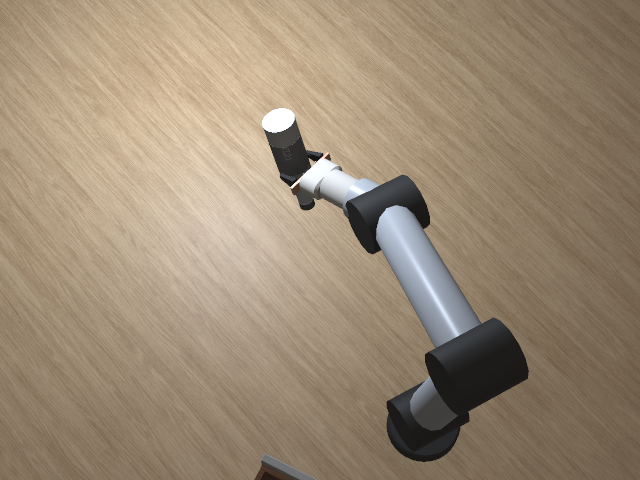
camera-nearest of the spot at [396, 299] and the spot at [474, 382]: spot at [474, 382]
the bottle @ [288, 149] depth estimate (m): 1.95
depth to the spot at [436, 254] (m): 1.75
the spot at [411, 429] distance from lens (m): 1.88
distance from camera to the spot at [81, 349] (m): 2.08
depth of the spot at [561, 463] (m): 2.00
range to the spot at [403, 179] (m): 1.88
